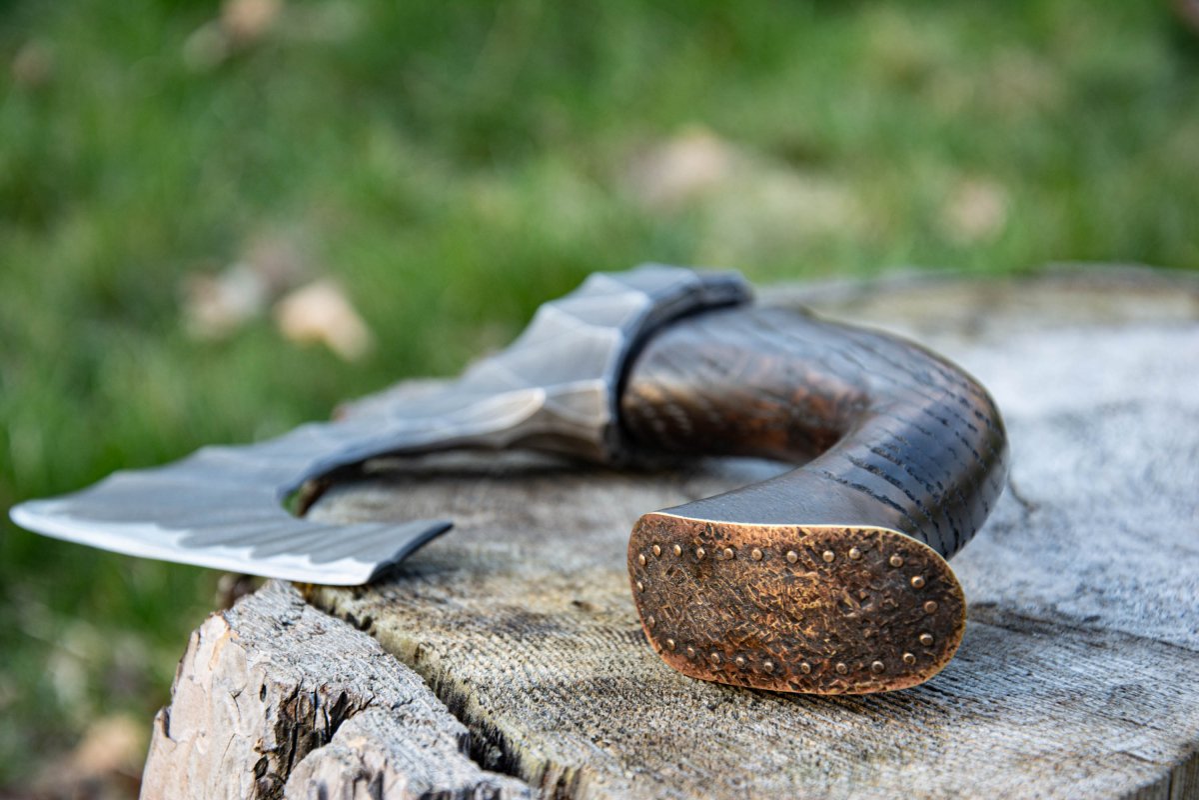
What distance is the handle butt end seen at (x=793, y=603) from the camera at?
~27.7 cm.
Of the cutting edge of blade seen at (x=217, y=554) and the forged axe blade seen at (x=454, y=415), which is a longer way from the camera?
The forged axe blade.
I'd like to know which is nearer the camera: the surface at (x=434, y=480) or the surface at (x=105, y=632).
The surface at (x=434, y=480).
